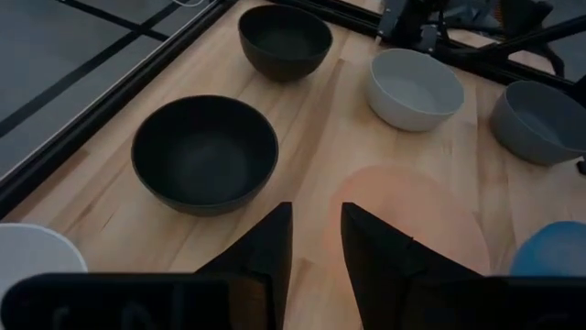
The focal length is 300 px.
In this photo, the way the grey bowl at pixel 537,117 must go, left or right, to reach the black bowl at pixel 286,37 is left.
In order to be centred horizontally, the white bowl at pixel 416,90 would have to be shifted to the left.
Considering only the image's vertical axis, the way the white bowl at pixel 416,90 lies from the black bowl at pixel 286,37 is down.
Toward the grey bowl at pixel 537,117, the black bowl at pixel 286,37 must move in the image in this vertical direction: down.
